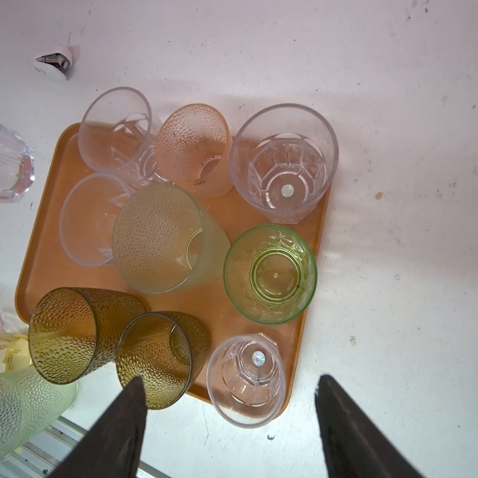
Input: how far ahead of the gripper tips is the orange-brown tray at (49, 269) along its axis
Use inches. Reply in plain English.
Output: Projected onto the approach axis, the distance from the fingertips to the orange-brown tray at (49, 269) comes to 10.0 inches.
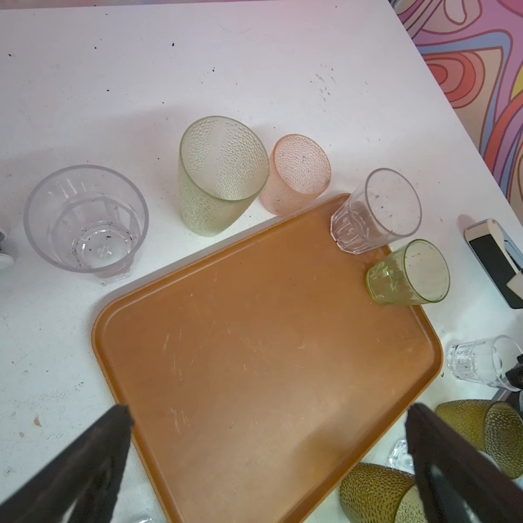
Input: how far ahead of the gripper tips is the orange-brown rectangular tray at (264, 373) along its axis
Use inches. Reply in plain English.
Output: Projected onto the approach axis, the distance from the fingertips to the orange-brown rectangular tray at (264, 373) comes to 6.9 inches.
